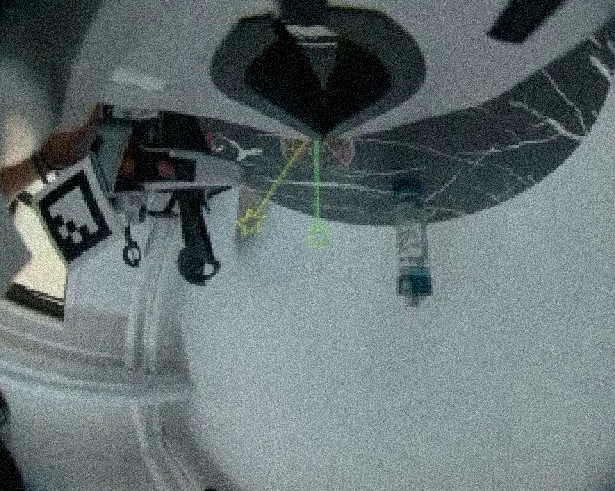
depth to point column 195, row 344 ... 132cm
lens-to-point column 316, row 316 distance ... 78cm
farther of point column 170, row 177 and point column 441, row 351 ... point column 441, row 351
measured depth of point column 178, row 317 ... 161cm
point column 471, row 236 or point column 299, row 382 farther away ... point column 299, row 382
